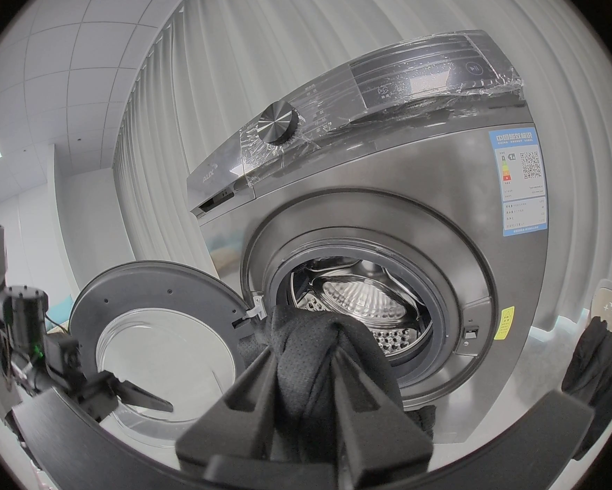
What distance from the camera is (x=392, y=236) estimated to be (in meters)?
0.209

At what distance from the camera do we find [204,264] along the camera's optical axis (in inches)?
47.67

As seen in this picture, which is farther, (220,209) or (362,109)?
(220,209)

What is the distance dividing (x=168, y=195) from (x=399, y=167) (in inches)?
64.65

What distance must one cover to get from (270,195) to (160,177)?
5.398 feet

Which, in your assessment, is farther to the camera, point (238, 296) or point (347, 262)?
point (347, 262)

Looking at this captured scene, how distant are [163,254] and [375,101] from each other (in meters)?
2.191

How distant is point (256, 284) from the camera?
36.0 centimetres

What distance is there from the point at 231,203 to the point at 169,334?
0.264m

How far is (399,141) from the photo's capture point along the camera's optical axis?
0.526ft

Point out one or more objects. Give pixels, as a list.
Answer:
- cloth (313,330)

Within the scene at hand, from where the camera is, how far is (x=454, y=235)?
0.550 ft

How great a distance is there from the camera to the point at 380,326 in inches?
22.00

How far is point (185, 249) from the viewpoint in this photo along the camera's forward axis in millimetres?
1289

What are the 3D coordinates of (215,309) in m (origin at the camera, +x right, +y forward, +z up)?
(-0.172, 0.311, -0.124)

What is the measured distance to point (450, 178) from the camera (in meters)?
0.149

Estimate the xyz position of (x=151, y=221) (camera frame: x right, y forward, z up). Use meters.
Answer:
(-1.722, 1.615, 0.270)

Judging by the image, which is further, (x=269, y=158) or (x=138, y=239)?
(x=138, y=239)
